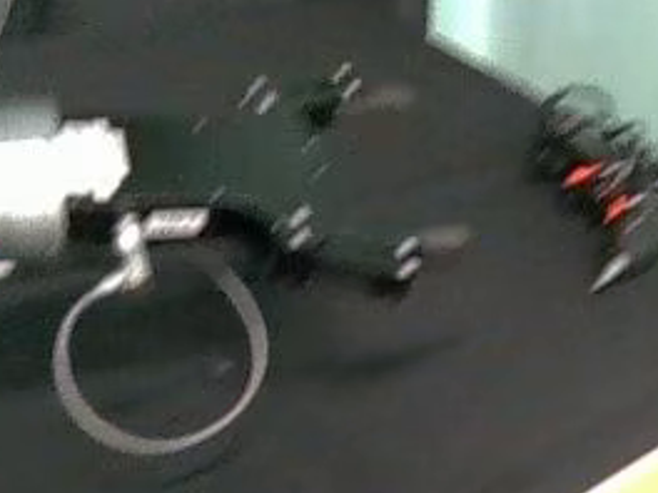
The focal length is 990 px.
Input: Less than 27 cm from the camera: is that where the spot at x=631, y=372 is?
Output: No
Input: Is it the case that the spot at x=621, y=78 is closer to the camera than the spot at x=148, y=123?
Output: No
Input: Need depth of the spot at x=153, y=48 from the camera. In cm, please. Round it. Use a full sentence.
Output: The camera sees the spot at x=153, y=48 at a depth of 78 cm.
Input: For this image, determine the depth of the spot at x=412, y=414. In cm, please. Round it. Use a full sentence.
Output: The distance between the lens and the spot at x=412, y=414 is 43 cm.
